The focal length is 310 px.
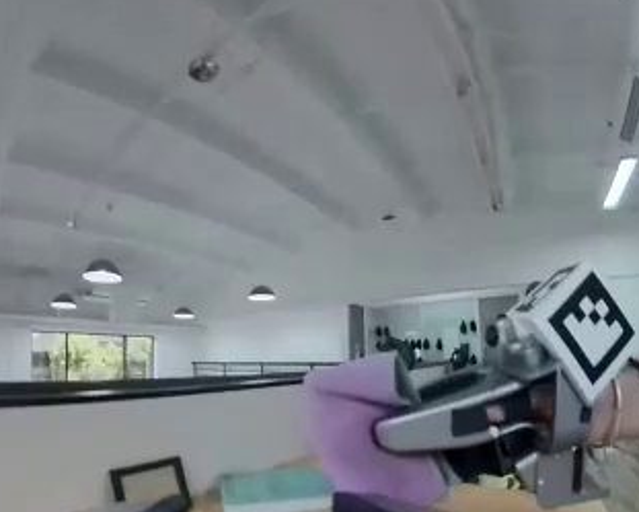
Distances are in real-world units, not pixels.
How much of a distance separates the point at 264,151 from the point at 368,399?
394.6 centimetres

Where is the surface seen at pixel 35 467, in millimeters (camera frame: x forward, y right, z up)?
(271, -430, -300)

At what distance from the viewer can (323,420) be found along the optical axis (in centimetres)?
21.1

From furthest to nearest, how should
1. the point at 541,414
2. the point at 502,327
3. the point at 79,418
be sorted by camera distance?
1. the point at 79,418
2. the point at 502,327
3. the point at 541,414

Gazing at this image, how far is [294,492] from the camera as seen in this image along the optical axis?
1.638ft

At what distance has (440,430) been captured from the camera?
173mm

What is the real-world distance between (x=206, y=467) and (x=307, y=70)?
317.4 centimetres

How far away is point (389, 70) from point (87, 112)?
2909mm

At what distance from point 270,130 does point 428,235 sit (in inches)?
130.74

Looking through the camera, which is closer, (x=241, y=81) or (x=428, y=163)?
(x=241, y=81)

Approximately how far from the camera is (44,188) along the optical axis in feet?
10.415

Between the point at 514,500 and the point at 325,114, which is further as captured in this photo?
the point at 325,114

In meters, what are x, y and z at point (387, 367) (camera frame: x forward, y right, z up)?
(0.214, 0.051, -0.077)

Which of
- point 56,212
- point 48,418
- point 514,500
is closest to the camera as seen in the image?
point 48,418

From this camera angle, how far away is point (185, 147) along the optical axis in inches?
136.59

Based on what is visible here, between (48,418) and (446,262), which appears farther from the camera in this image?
(446,262)

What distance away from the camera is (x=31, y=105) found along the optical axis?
227.6cm

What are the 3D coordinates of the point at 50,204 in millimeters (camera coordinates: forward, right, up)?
(3449, -3636, 965)

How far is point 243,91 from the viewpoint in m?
2.985

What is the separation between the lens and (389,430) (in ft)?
0.606

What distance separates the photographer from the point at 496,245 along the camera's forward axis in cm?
510.5

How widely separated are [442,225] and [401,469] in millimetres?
5781

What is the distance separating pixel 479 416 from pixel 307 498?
19.29 inches
